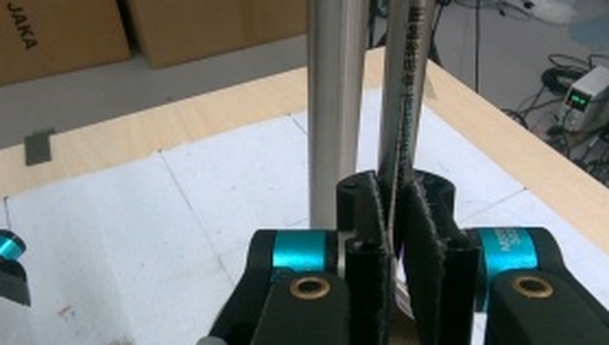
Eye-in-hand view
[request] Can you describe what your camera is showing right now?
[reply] Two black gripper fingers with teal accents are closed around a thin metal rod, with a thicker metal pole standing next to it. Below them is a wooden table covered with white sheets marked with lines. Cardboard boxes sit behind the table on the left, and cables and a small device with a green display are on the right.
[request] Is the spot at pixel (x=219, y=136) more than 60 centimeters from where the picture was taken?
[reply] no
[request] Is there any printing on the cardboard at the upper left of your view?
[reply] Yes, the cardboard has dark lettering printed on it.
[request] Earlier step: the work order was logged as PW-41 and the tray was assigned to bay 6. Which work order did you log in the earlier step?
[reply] The work order logged was PW-41.
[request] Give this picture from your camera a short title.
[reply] Gripper Holding a Metal Rod
